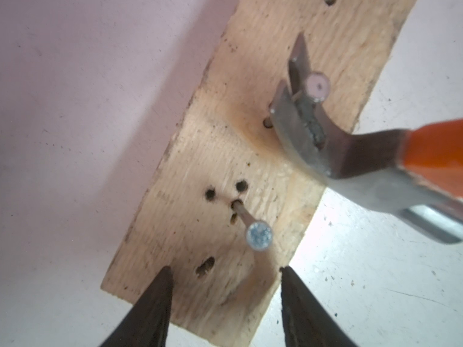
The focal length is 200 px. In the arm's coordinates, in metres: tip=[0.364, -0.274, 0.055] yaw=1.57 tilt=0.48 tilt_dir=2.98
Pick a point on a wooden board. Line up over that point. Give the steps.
Wooden board: pixel (222, 150)
Going straight down, the gripper lands at: (224, 272)
Gap right in the image ≈ 0.000 m
Gap up in the image ≈ 0.056 m
Image right, in the arm's axes = (cos(yaw), sin(yaw)) = (cos(1.57), sin(1.57)) = (0.001, 1.000)
Image up, in the arm's axes = (-sin(yaw), cos(yaw)) = (-1.000, 0.001)
Move = gap right * image right + gap up * image up = 0.000 * (0.001, 1.000) + 0.056 * (-1.000, 0.001) = (-0.056, 0.000) m
New position = tip + move = (0.364, -0.274) + (-0.056, 0.000) = (0.308, -0.274) m
Length of the move = sqrt((-0.056)^2 + 0.000^2) = 0.056 m
Lined up before moving (within 0.02 m)? 0.056 >= 0.02, so no
